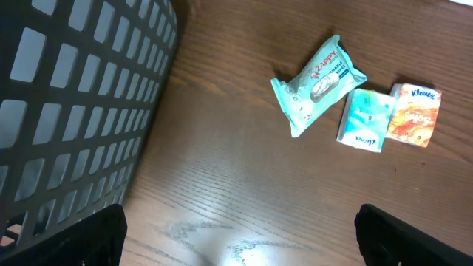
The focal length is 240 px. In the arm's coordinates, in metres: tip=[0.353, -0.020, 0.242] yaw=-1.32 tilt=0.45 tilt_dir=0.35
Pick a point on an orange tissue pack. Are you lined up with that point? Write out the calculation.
Orange tissue pack: at (416, 110)
Spot straight below the gripper: (246, 155)
Error right in the picture ≈ 0.212 m
Error up in the picture ≈ 0.063 m
Picture right, in the arm's axes = (cos(yaw), sin(yaw)) = (cos(-1.32), sin(-1.32)) = (0.248, -0.969)
Picture up, in the arm's axes = (-sin(yaw), cos(yaw)) = (0.969, 0.248)
Move = error right · picture right + error up · picture up = 0.212 · (0.248, -0.969) + 0.063 · (0.969, 0.248) = (0.114, -0.190) m
Goal = tip + move = (0.353, -0.020) + (0.114, -0.190) = (0.467, -0.210) m
Length of the move = √(0.114² + (-0.190)²) = 0.222 m
Lined up (within 0.02 m)? 0.222 ≥ 0.02, so no
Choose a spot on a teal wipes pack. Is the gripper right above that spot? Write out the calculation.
Teal wipes pack: at (329, 77)
Spot straight below the gripper: (246, 155)
Error right in the picture ≈ 0.101 m
Error up in the picture ≈ 0.102 m
Picture right, in the arm's axes = (cos(yaw), sin(yaw)) = (cos(-1.32), sin(-1.32)) = (0.248, -0.969)
Picture up, in the arm's axes = (-sin(yaw), cos(yaw)) = (0.969, 0.248)
Move = error right · picture right + error up · picture up = 0.101 · (0.248, -0.969) + 0.102 · (0.969, 0.248) = (0.124, -0.073) m
Goal = tip + move = (0.353, -0.020) + (0.124, -0.073) = (0.477, -0.093) m
Length of the move = √(0.124² + (-0.073)²) = 0.144 m
Lined up (within 0.02 m)? 0.144 ≥ 0.02, so no
